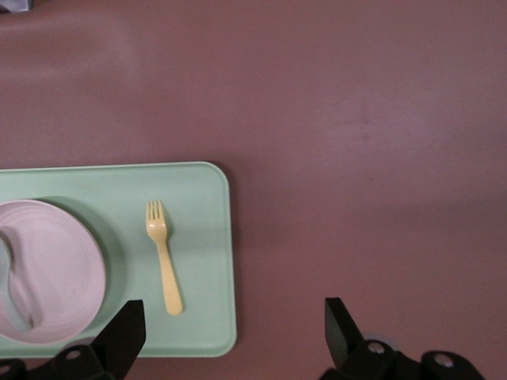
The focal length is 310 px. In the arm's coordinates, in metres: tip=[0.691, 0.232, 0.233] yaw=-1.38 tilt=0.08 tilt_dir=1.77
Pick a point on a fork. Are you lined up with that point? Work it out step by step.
Fork: pixel (155, 221)
Spot straight below the gripper: (259, 216)
Offset right in the picture ≈ -0.133 m
Offset up in the picture ≈ -0.005 m
Picture right, in the arm's axes = (cos(yaw), sin(yaw)) = (cos(-1.38), sin(-1.38)) = (0.190, -0.982)
Picture up, in the arm's axes = (-sin(yaw), cos(yaw)) = (0.982, 0.190)
Move = offset right · picture right + offset up · picture up = -0.133 · (0.190, -0.982) + (-0.005) · (0.982, 0.190) = (-0.030, 0.130) m
New position = tip + move = (0.691, 0.232) + (-0.030, 0.130) = (0.661, 0.362) m
Length of the move = √((-0.030)² + 0.130²) = 0.133 m
Lined up (within 0.02 m)? 0.133 ≥ 0.02, so no
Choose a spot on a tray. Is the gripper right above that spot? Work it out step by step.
Tray: pixel (106, 197)
Spot straight below the gripper: (259, 216)
Offset right in the picture ≈ -0.200 m
Offset up in the picture ≈ 0.025 m
Picture right, in the arm's axes = (cos(yaw), sin(yaw)) = (cos(-1.38), sin(-1.38)) = (0.190, -0.982)
Picture up, in the arm's axes = (-sin(yaw), cos(yaw)) = (0.982, 0.190)
Move = offset right · picture right + offset up · picture up = -0.200 · (0.190, -0.982) + 0.025 · (0.982, 0.190) = (-0.013, 0.201) m
New position = tip + move = (0.691, 0.232) + (-0.013, 0.201) = (0.678, 0.433) m
Length of the move = √((-0.013)² + 0.201²) = 0.201 m
Lined up (within 0.02 m)? 0.201 ≥ 0.02, so no
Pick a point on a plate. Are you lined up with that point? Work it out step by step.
Plate: pixel (57, 279)
Spot straight below the gripper: (259, 216)
Offset right in the picture ≈ -0.277 m
Offset up in the picture ≈ -0.087 m
Picture right, in the arm's axes = (cos(yaw), sin(yaw)) = (cos(-1.38), sin(-1.38)) = (0.190, -0.982)
Picture up, in the arm's axes = (-sin(yaw), cos(yaw)) = (0.982, 0.190)
Move = offset right · picture right + offset up · picture up = -0.277 · (0.190, -0.982) + (-0.087) · (0.982, 0.190) = (-0.138, 0.255) m
New position = tip + move = (0.691, 0.232) + (-0.138, 0.255) = (0.553, 0.487) m
Length of the move = √((-0.138)² + 0.255²) = 0.290 m
Lined up (within 0.02 m)? 0.290 ≥ 0.02, so no
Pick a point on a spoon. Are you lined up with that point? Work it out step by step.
Spoon: pixel (14, 317)
Spot straight below the gripper: (259, 216)
Offset right in the picture ≈ -0.330 m
Offset up in the picture ≈ -0.135 m
Picture right, in the arm's axes = (cos(yaw), sin(yaw)) = (cos(-1.38), sin(-1.38)) = (0.190, -0.982)
Picture up, in the arm's axes = (-sin(yaw), cos(yaw)) = (0.982, 0.190)
Move = offset right · picture right + offset up · picture up = -0.330 · (0.190, -0.982) + (-0.135) · (0.982, 0.190) = (-0.195, 0.298) m
New position = tip + move = (0.691, 0.232) + (-0.195, 0.298) = (0.496, 0.530) m
Length of the move = √((-0.195)² + 0.298²) = 0.356 m
Lined up (within 0.02 m)? 0.356 ≥ 0.02, so no
